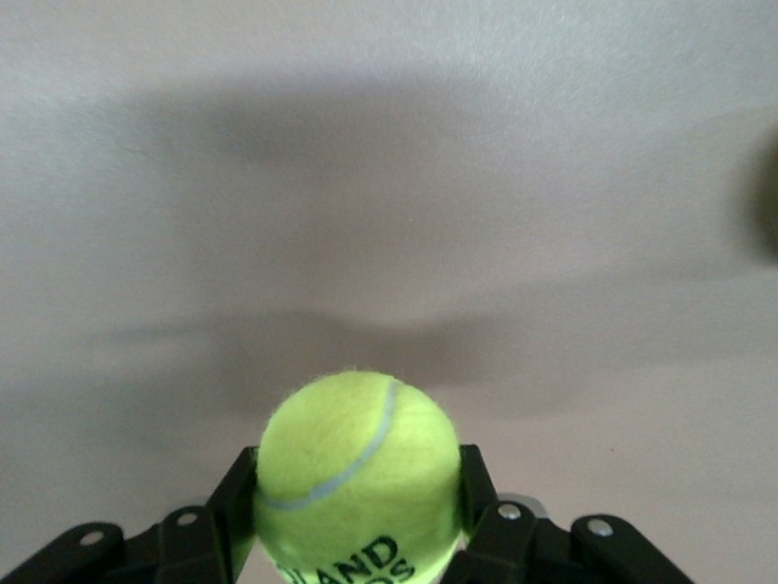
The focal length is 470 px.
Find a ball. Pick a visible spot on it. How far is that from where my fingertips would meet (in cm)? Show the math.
Where the fingertips would meet: pixel (360, 465), depth ≈ 16.4 cm
Ball: pixel (358, 495), depth ≈ 11.8 cm
Forward = object depth − fingertip depth = 11.8 − 16.4 = -4.6 cm
Right of the fingertips ≈ 0.2 cm
Down from the fingertips ≈ -0.9 cm
Distance = √(forward² + right² + down²) = √((-4.6)² + 0.2² + (-0.9)²) = 4.7 cm
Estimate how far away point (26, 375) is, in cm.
22.9
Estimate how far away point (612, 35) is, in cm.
16.3
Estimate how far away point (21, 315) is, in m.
0.22
